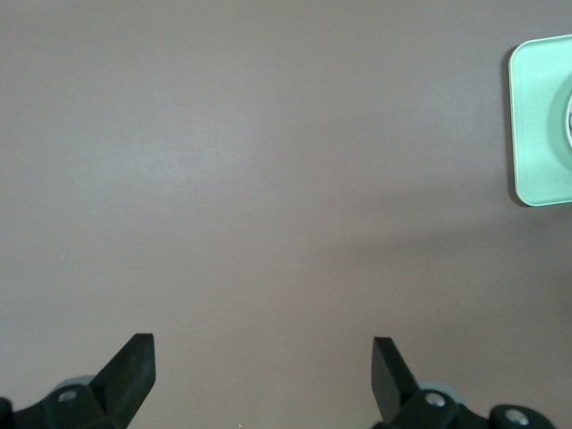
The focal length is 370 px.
Q1. Estimate the distance from the camera to the spot at x=410, y=266. Answer in a sentence.
A1. From the viewpoint of this photo, the spot at x=410, y=266 is 63.8 cm away.

Q2. Kindly provide the distance between the spot at x=54, y=369 and the spot at x=110, y=257. Answer in a sentence.
A2. The spot at x=54, y=369 and the spot at x=110, y=257 are 24.3 cm apart.

Q3. Distance of the spot at x=355, y=27 relative to the spot at x=261, y=114? Answer in a sentence.
A3. Measured point to point, the spot at x=261, y=114 and the spot at x=355, y=27 are 20.5 cm apart.

Q4. Tell me the distance between the spot at x=170, y=50 and the spot at x=0, y=362. Answer in a sentence.
A4. The Euclidean distance from the spot at x=170, y=50 to the spot at x=0, y=362 measures 64.4 cm.

Q5. Give me the range from the camera to the spot at x=0, y=362. Answer in a sentence.
A5. The spot at x=0, y=362 is at a depth of 67.6 cm.

Q6. I want to know how far the spot at x=261, y=114 is from the camera. Answer in a sentence.
A6. The spot at x=261, y=114 is at a depth of 61.5 cm.

Q7. Checking: how far is the spot at x=170, y=50 from my camera right now? Answer in a sentence.
A7. From the viewpoint of this photo, the spot at x=170, y=50 is 60.6 cm away.

